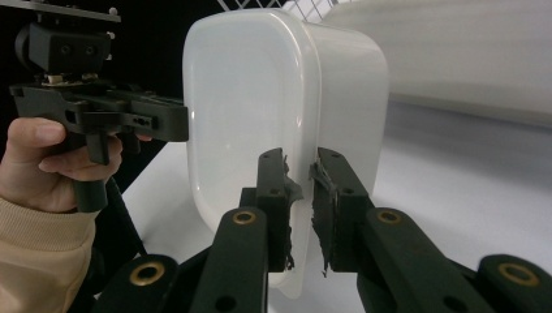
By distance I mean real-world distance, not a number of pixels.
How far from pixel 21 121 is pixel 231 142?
0.135 m

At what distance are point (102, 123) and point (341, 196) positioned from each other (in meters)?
0.167

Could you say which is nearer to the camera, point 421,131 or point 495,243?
point 495,243

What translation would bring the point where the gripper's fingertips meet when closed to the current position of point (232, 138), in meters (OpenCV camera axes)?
(-0.034, -0.017, 0.052)

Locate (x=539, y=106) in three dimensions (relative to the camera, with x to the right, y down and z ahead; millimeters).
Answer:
(178, -34, 189)

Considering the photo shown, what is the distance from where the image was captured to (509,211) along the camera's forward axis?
17.9 centimetres

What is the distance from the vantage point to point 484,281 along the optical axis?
53 mm

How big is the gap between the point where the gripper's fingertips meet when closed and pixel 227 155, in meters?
0.070

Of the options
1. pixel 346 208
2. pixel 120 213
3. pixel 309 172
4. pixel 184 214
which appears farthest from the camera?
pixel 120 213

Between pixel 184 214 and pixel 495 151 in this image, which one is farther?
pixel 184 214

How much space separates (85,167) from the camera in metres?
0.214

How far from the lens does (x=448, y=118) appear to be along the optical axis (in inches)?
9.36

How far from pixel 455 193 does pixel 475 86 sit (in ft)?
0.296

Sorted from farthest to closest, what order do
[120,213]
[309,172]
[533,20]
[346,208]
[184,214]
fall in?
[120,213] > [184,214] > [533,20] > [309,172] > [346,208]

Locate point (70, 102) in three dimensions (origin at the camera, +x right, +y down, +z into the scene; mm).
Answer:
(-127, -33, 175)

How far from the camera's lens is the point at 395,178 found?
235 mm

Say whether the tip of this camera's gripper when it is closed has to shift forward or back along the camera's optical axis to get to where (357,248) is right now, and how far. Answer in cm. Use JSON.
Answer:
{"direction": "back", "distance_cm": 3.8}

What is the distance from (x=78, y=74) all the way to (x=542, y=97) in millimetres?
336

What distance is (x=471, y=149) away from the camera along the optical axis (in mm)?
213

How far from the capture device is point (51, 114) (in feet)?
0.599

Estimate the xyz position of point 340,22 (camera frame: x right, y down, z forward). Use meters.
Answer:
(0.090, -0.185, 0.392)

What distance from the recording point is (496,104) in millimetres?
206

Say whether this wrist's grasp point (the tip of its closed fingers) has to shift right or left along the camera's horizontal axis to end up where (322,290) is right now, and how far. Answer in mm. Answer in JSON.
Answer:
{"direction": "right", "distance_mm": 27}

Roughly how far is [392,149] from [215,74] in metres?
0.169

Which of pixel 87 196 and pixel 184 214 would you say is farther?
pixel 184 214

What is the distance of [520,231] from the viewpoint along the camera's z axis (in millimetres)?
170

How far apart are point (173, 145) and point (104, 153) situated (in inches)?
12.23
